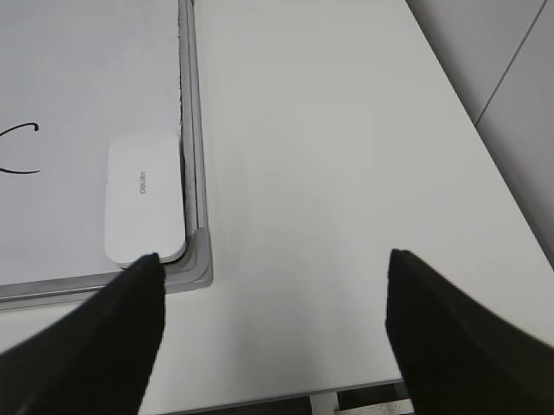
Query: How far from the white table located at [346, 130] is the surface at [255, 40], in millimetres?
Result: roughly 182 mm
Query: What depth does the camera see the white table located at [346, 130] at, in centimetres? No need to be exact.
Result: roughly 45 cm
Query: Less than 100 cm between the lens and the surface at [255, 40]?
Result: yes
